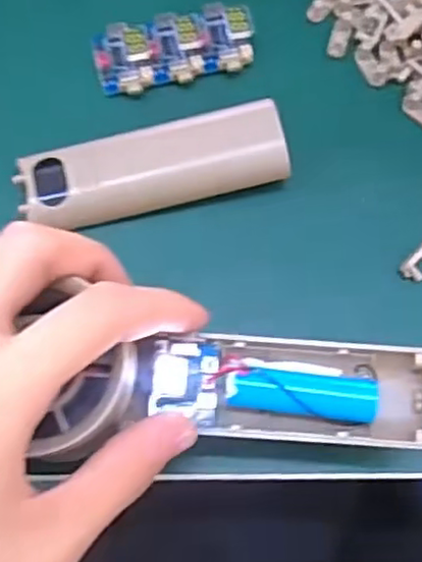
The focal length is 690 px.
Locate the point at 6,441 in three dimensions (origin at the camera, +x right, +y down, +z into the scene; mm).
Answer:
(-54, 42, 178)

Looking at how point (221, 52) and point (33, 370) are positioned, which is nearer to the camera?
point (33, 370)

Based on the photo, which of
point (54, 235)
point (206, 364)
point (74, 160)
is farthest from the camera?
point (74, 160)

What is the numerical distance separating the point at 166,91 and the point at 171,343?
0.120 meters

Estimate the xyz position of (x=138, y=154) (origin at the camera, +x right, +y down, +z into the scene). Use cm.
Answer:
(-2.9, -4.9, 27.3)

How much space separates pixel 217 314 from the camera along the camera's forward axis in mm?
285

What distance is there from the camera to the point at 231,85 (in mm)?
302

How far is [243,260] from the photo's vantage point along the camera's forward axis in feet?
0.945

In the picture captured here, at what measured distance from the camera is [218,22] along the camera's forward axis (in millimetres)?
304

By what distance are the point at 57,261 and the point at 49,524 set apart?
0.253ft

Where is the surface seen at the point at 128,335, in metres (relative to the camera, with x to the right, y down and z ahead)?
(-0.025, 0.017, 0.206)

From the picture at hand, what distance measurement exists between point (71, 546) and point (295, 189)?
167 millimetres

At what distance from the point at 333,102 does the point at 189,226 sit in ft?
0.273

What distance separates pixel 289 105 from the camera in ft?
0.984

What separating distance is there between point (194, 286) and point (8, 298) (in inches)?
3.97

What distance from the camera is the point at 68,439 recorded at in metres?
0.207

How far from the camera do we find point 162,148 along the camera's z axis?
27.5cm

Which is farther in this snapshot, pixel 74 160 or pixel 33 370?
pixel 74 160

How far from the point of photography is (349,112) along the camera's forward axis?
0.298 m

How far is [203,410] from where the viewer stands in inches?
9.04

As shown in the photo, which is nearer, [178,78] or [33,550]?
[33,550]

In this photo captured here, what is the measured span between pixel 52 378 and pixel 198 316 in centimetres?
5.7

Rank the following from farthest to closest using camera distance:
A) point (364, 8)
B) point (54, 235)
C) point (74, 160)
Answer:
point (364, 8)
point (74, 160)
point (54, 235)
